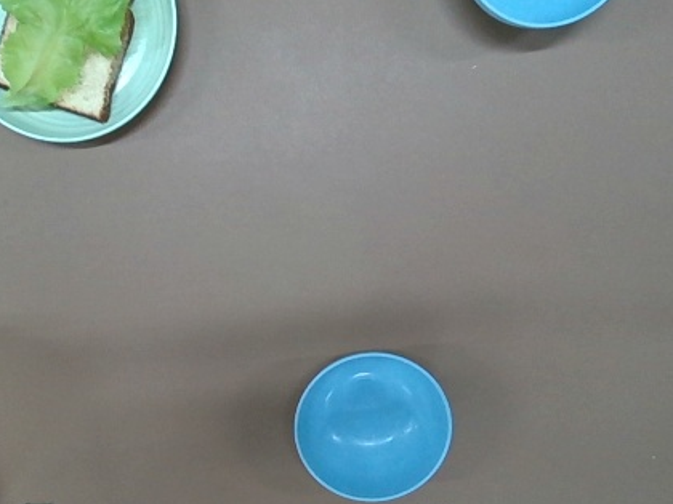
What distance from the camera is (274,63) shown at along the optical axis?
0.540 metres

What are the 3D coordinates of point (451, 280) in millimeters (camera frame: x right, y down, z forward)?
(101, 27, 567)

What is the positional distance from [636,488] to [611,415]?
0.079m

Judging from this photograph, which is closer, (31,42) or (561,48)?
(31,42)

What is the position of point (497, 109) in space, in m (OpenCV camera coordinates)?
(0.136, -0.121, 0.553)

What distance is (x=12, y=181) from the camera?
1.768 ft

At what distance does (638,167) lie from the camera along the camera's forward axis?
0.563m

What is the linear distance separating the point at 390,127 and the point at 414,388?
231mm

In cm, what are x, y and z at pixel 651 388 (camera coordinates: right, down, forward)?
(28.6, 12.5, 58.5)

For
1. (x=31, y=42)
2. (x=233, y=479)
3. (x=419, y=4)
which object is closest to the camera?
(x=31, y=42)

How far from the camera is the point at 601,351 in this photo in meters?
0.580

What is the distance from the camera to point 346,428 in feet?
1.857

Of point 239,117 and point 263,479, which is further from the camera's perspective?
point 263,479

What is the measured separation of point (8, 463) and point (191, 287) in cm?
25.5

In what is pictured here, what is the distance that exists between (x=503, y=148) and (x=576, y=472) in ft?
1.018

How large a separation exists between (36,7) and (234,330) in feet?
1.042

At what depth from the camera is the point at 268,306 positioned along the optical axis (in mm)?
562

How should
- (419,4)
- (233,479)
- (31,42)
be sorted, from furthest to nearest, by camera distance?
(233,479)
(419,4)
(31,42)

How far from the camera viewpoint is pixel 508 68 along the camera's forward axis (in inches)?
21.63

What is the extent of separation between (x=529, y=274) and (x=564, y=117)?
13.8 cm

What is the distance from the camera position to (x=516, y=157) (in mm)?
558

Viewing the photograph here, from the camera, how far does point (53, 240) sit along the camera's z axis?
1.792 feet

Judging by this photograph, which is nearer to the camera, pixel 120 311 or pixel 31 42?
pixel 31 42
